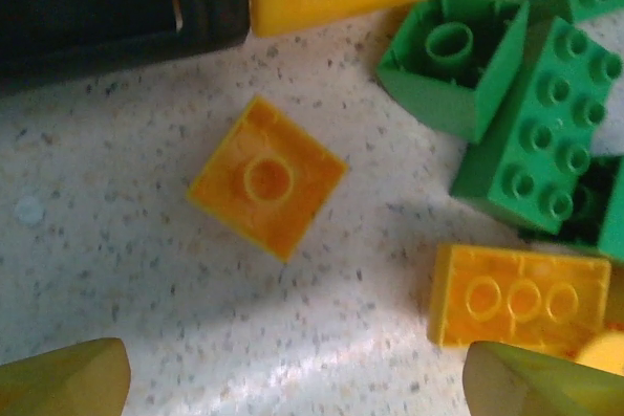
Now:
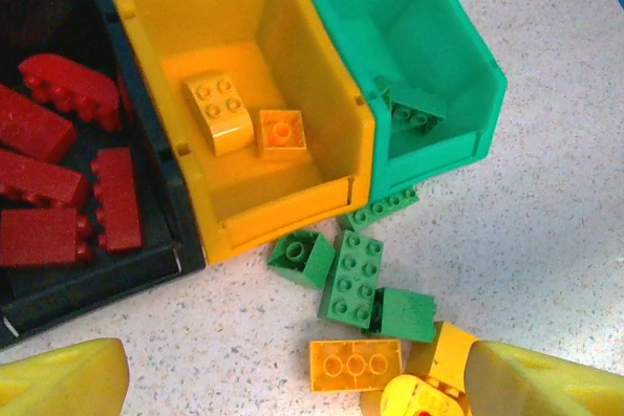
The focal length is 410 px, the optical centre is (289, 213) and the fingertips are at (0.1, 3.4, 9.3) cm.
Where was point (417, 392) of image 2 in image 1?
out of view
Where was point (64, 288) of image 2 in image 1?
out of view
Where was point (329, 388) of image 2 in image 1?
[469, 338]
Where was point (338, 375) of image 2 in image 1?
[489, 316]
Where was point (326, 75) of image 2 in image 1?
out of view
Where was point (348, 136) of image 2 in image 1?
out of view
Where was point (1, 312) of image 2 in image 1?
out of view
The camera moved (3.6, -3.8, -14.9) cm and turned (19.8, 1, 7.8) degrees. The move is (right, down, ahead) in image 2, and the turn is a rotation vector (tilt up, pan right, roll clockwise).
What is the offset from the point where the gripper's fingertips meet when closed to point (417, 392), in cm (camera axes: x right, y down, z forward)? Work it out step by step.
In image 1: out of view, so can't triangulate
Estimated depth ~ 25.9 cm
Right of the camera = (x - centre x) * depth / focal length = (417 - 289) * 25.9 / 410 = 8.1 cm
Down from the camera = (y - centre y) * depth / focal length = (392 - 213) * 25.9 / 410 = 11.3 cm
From the fingertips = (right, down, depth) - fingertips = (8.1, 11.3, 25.9) - (0.1, 3.4, 9.3) = (8.0, 7.9, 16.6) cm
Would the fingertips close on that exact spot? no
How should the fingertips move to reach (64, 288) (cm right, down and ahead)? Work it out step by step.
In image 1: out of view, so can't triangulate
Estimated depth ~ 21.3 cm
Right of the camera ~ -11.8 cm
Down from the camera ~ 4.0 cm
From the fingertips = (right, down, depth) - fingertips = (-11.8, 4.0, 21.3) - (0.1, 3.4, 9.3) = (-11.9, 0.6, 12.0) cm
Would the fingertips close on that exact spot? no
